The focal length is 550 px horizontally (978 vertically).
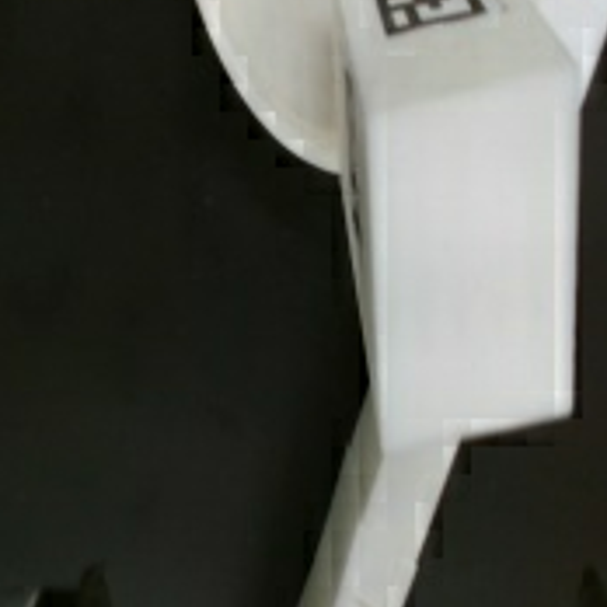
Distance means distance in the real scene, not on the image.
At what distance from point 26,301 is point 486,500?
0.169 metres

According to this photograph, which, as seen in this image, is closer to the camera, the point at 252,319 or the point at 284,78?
the point at 284,78

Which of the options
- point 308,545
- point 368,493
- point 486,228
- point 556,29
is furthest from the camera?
point 308,545

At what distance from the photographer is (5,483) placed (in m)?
0.198

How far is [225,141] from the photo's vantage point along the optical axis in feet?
0.590

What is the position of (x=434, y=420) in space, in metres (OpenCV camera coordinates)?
(0.024, 0.012, 0.101)

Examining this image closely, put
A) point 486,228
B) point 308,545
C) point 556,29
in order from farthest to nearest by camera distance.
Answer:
1. point 308,545
2. point 556,29
3. point 486,228

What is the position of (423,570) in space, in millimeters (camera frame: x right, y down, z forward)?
(47, 58, 212)

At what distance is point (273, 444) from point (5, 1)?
0.383 ft

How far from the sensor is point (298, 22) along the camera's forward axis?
167 mm

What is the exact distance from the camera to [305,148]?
15.3cm

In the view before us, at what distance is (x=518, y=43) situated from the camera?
9.8cm

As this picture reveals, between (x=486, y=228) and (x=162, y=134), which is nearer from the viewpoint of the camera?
(x=486, y=228)

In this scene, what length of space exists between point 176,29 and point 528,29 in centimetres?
11.0

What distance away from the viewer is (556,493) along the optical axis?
20.9 centimetres

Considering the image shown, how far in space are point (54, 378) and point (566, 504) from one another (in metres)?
0.190

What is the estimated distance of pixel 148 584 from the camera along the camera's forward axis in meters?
0.208

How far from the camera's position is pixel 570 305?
0.099 meters

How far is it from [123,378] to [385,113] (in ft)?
0.429

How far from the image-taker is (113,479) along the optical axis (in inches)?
7.87

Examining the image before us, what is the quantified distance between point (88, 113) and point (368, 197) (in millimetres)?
114

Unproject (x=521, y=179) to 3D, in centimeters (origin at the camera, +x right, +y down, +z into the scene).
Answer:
(3.7, -1.2, 9.4)

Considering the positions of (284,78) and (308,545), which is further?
(308,545)
